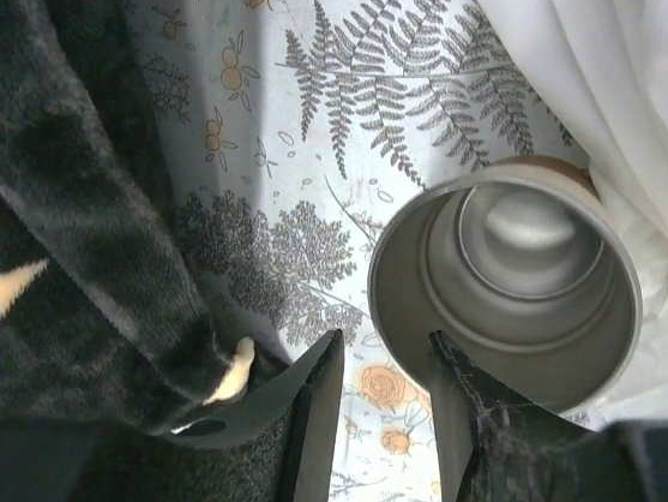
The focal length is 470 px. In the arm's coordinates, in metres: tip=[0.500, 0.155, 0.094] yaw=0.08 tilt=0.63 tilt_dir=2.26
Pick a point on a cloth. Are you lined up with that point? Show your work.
Cloth: pixel (651, 73)
Going straight down, the gripper lands at: (424, 293)
Error right in the picture ≈ 0.065 m
Error up in the picture ≈ 0.077 m
Picture right, in the arm's axes = (cos(yaw), sin(yaw)) = (cos(0.08), sin(0.08)) = (0.997, 0.080)
Picture up, in the arm's axes = (-sin(yaw), cos(yaw)) = (-0.080, 0.997)
Move = error right × picture right + error up × picture up = 0.065 × (0.997, 0.080) + 0.077 × (-0.080, 0.997) = (0.059, 0.082) m
New position = tip + move = (0.500, 0.155) + (0.059, 0.082) = (0.559, 0.237) m
Distance to move = √(0.059² + 0.082²) = 0.101 m
Lined up (within 0.02 m)? 0.101 ≥ 0.02, so no
